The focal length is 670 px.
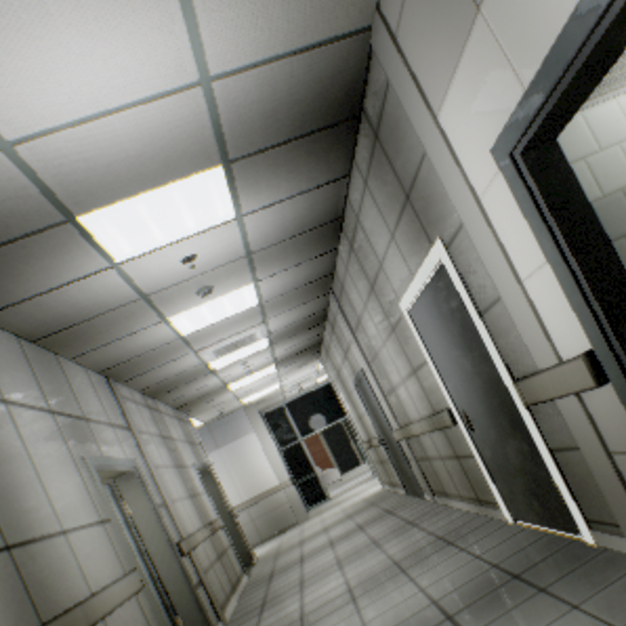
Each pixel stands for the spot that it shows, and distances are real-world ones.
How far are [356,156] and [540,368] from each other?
8.63ft

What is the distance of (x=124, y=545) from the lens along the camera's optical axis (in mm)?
6059

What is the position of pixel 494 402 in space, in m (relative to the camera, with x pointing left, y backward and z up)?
(-1.33, -4.65, -0.65)

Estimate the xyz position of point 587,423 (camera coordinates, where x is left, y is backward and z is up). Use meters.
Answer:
(-1.43, -3.25, -0.57)

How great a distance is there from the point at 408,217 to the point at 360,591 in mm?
3544

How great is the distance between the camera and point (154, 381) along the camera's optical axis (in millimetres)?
10185

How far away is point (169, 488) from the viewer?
9.14m

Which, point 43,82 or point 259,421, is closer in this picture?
point 43,82

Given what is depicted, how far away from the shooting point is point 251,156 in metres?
4.79

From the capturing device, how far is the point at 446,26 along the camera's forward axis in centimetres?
306

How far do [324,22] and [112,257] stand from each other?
263 centimetres

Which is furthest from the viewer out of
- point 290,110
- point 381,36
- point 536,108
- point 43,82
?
point 290,110

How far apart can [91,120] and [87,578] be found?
10.1 feet

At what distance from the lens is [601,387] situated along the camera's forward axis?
3002mm

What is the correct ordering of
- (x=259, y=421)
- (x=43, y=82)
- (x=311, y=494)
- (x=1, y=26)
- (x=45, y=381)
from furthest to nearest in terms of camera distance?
(x=311, y=494)
(x=259, y=421)
(x=45, y=381)
(x=43, y=82)
(x=1, y=26)

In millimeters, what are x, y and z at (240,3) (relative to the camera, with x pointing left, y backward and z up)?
(289, -3285, 1416)

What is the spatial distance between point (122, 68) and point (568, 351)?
2.51 m

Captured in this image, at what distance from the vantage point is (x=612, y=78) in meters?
3.70

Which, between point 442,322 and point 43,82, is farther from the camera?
point 442,322

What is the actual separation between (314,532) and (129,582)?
8.40 meters

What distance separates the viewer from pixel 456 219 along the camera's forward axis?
3.93 meters

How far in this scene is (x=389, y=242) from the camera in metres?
5.61
